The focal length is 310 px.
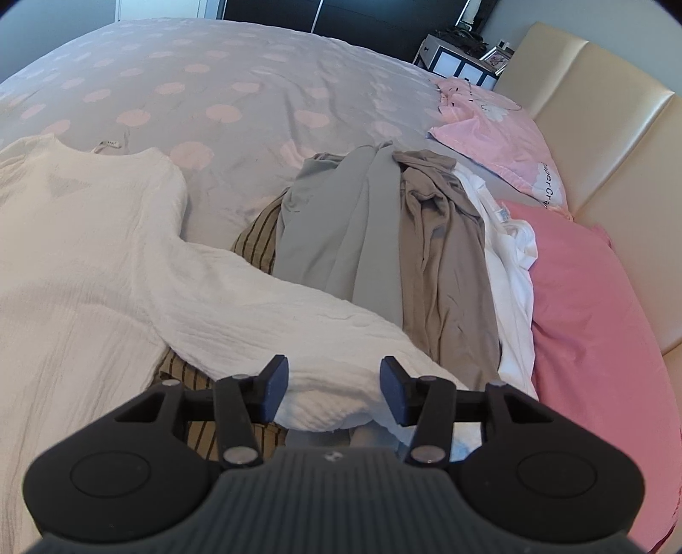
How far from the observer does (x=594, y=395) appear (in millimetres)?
280

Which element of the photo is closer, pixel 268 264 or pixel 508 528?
pixel 508 528

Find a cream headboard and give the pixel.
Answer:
(618, 141)

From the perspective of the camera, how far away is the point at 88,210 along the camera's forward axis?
316 millimetres

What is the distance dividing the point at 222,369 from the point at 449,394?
0.627ft

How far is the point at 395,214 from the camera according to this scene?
1.058 feet

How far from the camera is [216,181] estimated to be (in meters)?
0.405

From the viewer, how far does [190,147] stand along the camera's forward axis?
1.420ft

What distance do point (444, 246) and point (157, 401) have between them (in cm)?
29.6

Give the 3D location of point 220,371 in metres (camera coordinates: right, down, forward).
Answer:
(-0.087, 0.064, 0.230)

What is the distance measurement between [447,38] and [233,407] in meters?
2.153

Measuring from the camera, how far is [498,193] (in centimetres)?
62.8

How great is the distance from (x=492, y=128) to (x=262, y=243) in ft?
2.460

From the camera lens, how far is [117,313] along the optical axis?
264 millimetres

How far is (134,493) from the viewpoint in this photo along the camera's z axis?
0.130 feet

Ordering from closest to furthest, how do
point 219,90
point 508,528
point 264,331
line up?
point 508,528, point 264,331, point 219,90

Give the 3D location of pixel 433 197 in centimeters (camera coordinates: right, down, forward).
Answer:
(10.6, -9.7, 32.4)

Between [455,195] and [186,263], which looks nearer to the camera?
[186,263]
